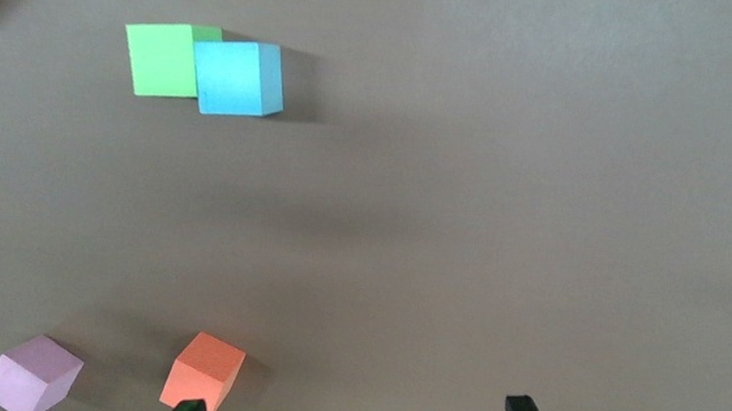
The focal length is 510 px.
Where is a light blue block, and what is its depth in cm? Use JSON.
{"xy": [239, 73], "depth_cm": 43.2}
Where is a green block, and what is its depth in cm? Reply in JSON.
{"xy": [161, 48], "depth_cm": 43.4}
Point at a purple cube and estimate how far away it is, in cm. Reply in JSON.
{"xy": [33, 375], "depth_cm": 57.0}
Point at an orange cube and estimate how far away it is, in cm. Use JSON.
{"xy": [204, 371], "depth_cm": 54.1}
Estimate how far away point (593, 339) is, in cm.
52.7
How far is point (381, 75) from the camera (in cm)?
47.5
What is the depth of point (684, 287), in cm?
49.5
